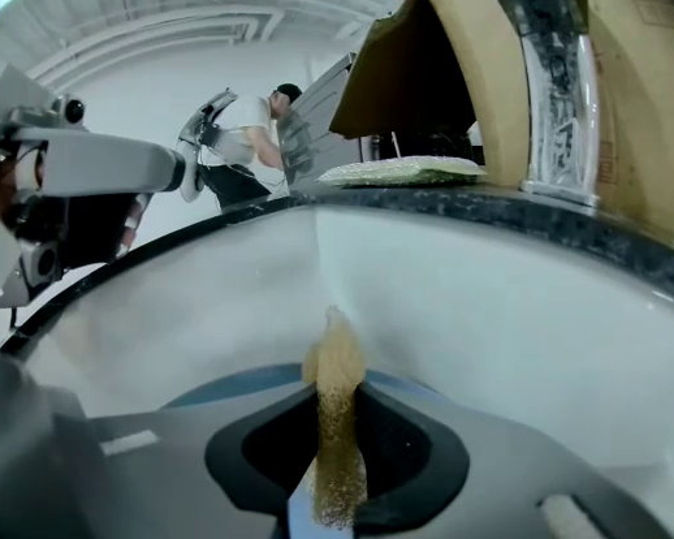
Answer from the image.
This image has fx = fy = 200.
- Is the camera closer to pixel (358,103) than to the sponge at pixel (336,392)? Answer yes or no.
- no
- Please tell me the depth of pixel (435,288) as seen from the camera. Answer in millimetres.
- It's 113 millimetres away.
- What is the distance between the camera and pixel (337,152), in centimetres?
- It's 49.7 centimetres away.
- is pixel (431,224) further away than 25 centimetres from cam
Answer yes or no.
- no
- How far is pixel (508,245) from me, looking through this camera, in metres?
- I'd estimate 0.071 metres.
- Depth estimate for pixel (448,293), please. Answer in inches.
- The depth is 4.1 inches.
